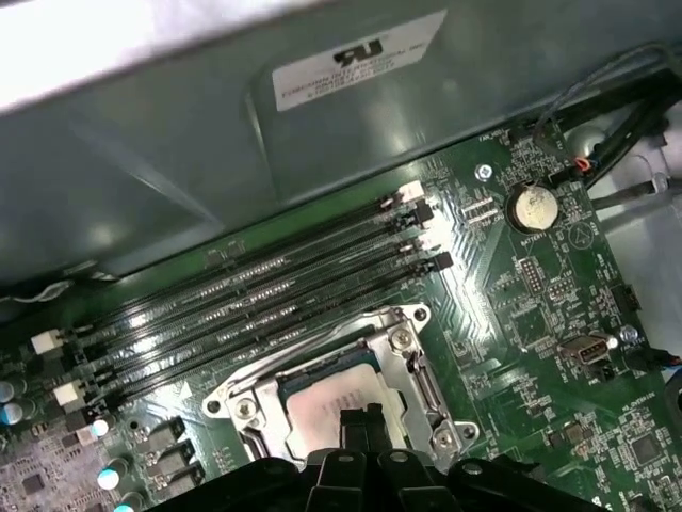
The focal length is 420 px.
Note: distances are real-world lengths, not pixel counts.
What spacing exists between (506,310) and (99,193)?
16.5 centimetres

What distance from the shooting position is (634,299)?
7.47 inches

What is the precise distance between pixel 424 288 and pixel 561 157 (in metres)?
0.089

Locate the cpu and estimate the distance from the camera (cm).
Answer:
[325, 410], 17.0 cm

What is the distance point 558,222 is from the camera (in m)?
0.192

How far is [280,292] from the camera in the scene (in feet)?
0.577

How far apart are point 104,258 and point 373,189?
0.107m

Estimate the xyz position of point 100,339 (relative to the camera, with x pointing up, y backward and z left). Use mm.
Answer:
(-31, -166, 94)

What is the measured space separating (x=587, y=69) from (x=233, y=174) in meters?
0.137

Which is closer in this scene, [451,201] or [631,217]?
[451,201]

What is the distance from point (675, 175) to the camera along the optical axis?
0.706 ft

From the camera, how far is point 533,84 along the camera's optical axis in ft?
0.472

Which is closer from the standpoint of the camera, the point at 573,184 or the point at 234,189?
the point at 234,189

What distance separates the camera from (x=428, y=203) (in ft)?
0.610

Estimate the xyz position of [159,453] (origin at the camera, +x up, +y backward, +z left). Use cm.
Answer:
(-7.8, -16.9, 7.2)

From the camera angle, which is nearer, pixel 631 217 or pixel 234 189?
pixel 234 189

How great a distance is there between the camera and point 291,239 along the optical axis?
0.177 meters

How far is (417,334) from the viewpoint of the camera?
0.594 ft
